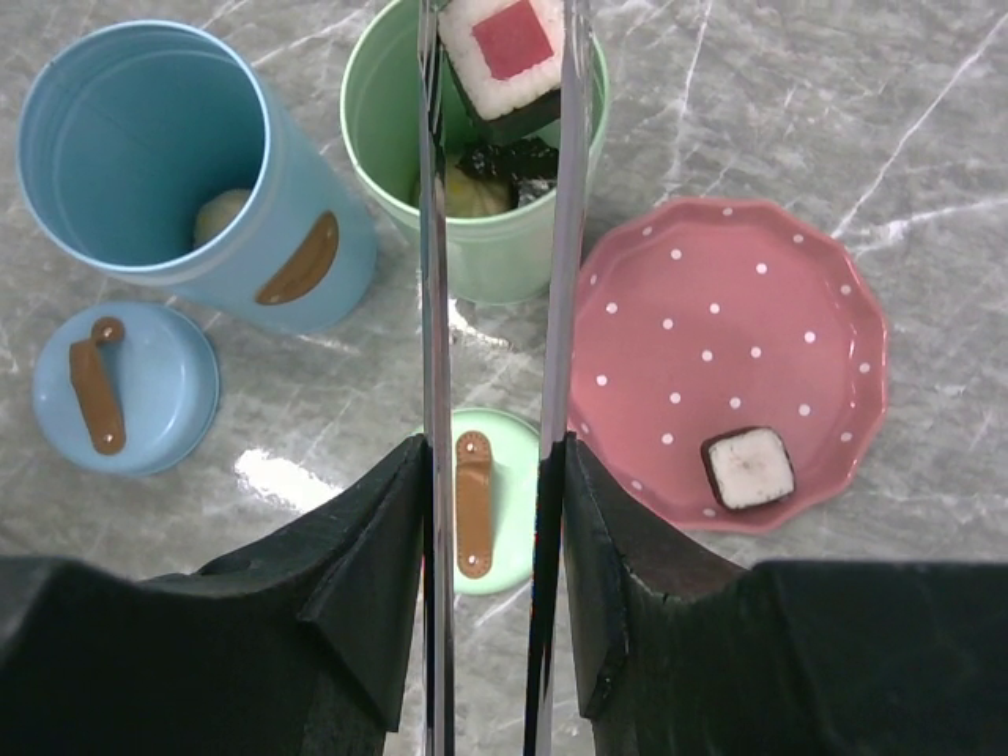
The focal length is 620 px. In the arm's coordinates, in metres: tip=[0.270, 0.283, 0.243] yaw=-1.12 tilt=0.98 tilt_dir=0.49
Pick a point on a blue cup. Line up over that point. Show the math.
Blue cup: pixel (148, 118)
Spot straight below the gripper: (533, 444)
Gap right in the picture: about -0.179 m
Gap up in the picture: about 0.154 m
Picture right, in the arm's axes = (cos(yaw), sin(yaw)) = (cos(-1.12), sin(-1.12)) = (0.436, -0.900)
Picture up, in the arm's axes = (-sin(yaw), cos(yaw)) = (0.900, 0.436)
Move = gap right * picture right + gap up * picture up = -0.179 * (0.436, -0.900) + 0.154 * (0.900, 0.436) = (0.061, 0.228) m
Goal = tip + move = (0.270, 0.283) + (0.061, 0.228) = (0.331, 0.511) m
Length of the move = sqrt(0.061^2 + 0.228^2) = 0.236 m
Lined up before moving (within 0.02 m)? 0.236 >= 0.02, so no
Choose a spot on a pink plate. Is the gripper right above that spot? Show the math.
Pink plate: pixel (726, 315)
Spot straight below the gripper: (533, 444)
Gap right in the picture: about 0.116 m
Gap up in the picture: about 0.076 m
Picture right, in the arm's axes = (cos(yaw), sin(yaw)) = (cos(-1.12), sin(-1.12)) = (0.436, -0.900)
Picture up, in the arm's axes = (-sin(yaw), cos(yaw)) = (0.900, 0.436)
Move = gap right * picture right + gap up * picture up = 0.116 * (0.436, -0.900) + 0.076 * (0.900, 0.436) = (0.119, -0.071) m
Goal = tip + move = (0.270, 0.283) + (0.119, -0.071) = (0.389, 0.212) m
Length of the move = sqrt(0.119^2 + (-0.071)^2) = 0.139 m
Lined up (within 0.02 m)? 0.139 >= 0.02, so no
